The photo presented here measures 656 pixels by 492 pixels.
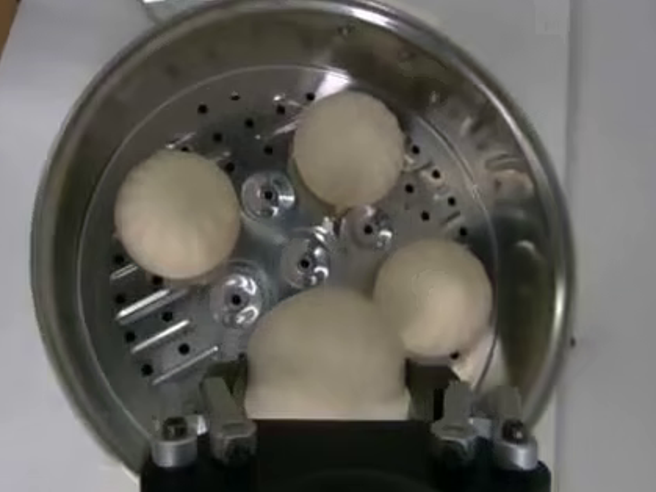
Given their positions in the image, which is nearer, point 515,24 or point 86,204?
point 86,204

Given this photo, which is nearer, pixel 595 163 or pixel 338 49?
pixel 338 49

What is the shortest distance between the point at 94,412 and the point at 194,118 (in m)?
0.201

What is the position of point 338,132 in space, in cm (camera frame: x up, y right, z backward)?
(7.0, 0.6, -32.0)

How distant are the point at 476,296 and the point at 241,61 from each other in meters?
0.217

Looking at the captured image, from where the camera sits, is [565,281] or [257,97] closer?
[565,281]

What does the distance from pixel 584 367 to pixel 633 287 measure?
0.098 metres

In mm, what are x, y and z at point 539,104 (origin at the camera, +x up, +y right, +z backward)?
(161, 240, -595)

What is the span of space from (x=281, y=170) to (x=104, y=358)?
0.532 ft

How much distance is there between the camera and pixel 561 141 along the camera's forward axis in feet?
1.940

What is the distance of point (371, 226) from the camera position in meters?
0.352

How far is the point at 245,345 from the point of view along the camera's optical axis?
317mm

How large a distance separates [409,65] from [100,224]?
0.222 meters

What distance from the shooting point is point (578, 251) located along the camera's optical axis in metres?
0.535

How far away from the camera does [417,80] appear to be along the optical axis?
13.83 inches

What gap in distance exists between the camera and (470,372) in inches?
13.24

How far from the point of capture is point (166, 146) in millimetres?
336

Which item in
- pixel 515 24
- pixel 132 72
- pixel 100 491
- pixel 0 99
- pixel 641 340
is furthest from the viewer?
pixel 515 24

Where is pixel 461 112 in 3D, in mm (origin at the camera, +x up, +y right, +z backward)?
(89, 88, -347)

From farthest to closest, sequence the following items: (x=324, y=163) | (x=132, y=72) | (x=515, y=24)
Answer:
1. (x=515, y=24)
2. (x=324, y=163)
3. (x=132, y=72)

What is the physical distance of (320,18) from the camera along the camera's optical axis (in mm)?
316

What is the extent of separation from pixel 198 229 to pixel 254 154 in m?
0.081

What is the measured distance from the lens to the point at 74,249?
11.21 inches
